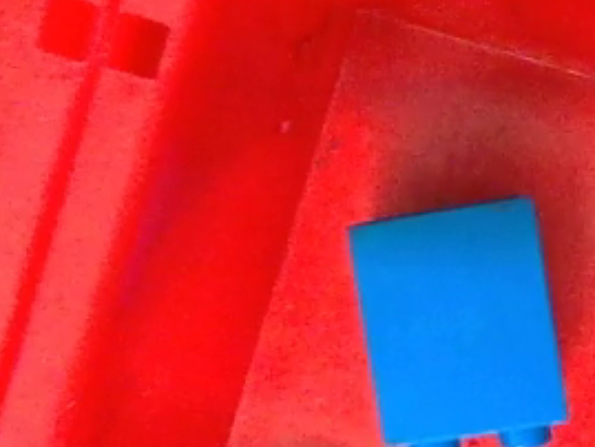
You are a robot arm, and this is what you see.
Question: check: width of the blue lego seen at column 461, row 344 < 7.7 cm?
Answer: yes

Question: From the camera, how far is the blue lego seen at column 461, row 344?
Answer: The blue lego seen at column 461, row 344 lies at roughly 14.4 cm from the camera.

